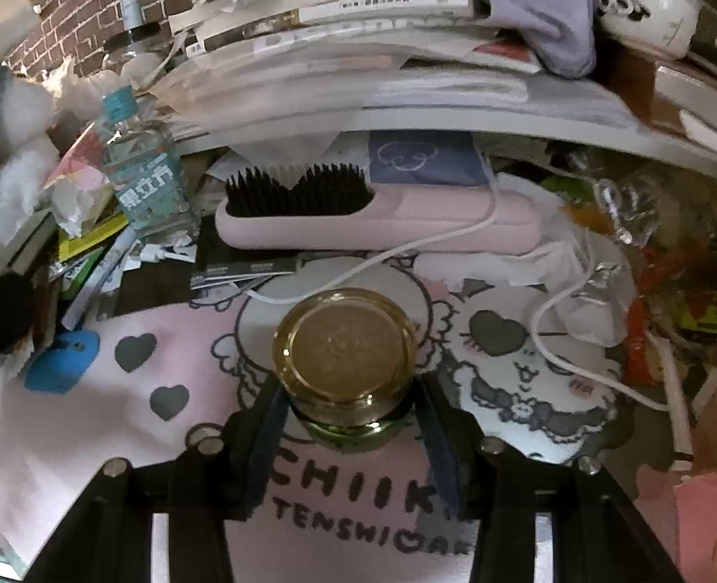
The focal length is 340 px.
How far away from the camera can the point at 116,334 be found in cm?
16.0

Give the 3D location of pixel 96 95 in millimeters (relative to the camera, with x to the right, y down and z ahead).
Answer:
(-331, -251, 276)

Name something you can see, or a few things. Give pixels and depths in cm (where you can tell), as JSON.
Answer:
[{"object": "pink hard-shell brush", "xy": [381, 218], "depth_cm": 17.2}, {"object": "soft pink printed mat", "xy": [352, 571], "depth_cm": 9.0}, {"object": "small jar", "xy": [344, 360], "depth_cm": 9.4}, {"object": "white cable", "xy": [442, 237]}]

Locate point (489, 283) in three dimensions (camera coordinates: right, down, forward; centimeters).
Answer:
(7.1, -0.4, 17.3)

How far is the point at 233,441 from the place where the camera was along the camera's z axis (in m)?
0.077

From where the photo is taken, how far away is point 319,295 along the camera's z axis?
110mm

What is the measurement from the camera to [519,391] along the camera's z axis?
0.133m

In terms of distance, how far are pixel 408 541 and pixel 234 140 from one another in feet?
0.787

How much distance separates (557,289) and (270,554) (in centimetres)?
18.5

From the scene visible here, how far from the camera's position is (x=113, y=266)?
0.628ft

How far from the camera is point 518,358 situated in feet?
0.473

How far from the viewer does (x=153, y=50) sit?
1.037 ft

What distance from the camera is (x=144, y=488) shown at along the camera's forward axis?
0.199ft

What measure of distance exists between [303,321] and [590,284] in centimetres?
15.9

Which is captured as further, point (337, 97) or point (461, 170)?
point (461, 170)

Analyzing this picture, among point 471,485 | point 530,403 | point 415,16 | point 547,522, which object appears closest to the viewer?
point 471,485

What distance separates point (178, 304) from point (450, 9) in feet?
0.803

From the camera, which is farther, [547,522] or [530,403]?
[530,403]
